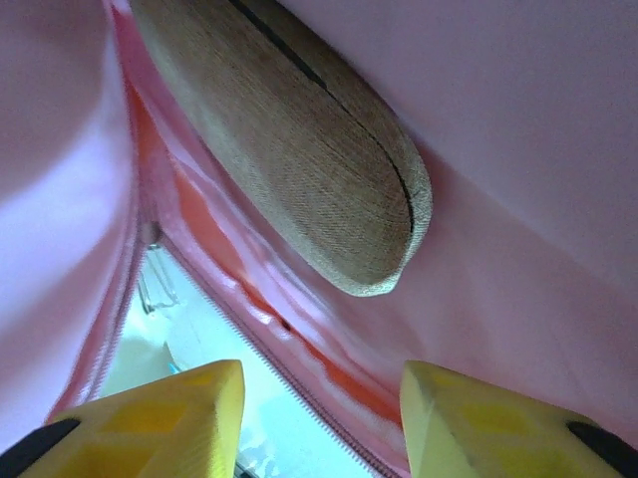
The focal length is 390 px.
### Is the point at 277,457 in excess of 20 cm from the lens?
yes

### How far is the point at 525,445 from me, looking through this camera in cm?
6.1 cm

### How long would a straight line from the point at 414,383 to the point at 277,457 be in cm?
39.5 cm

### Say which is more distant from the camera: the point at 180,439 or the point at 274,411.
the point at 274,411

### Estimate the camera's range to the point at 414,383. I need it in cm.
8.3 cm

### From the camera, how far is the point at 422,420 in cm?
7.9 cm

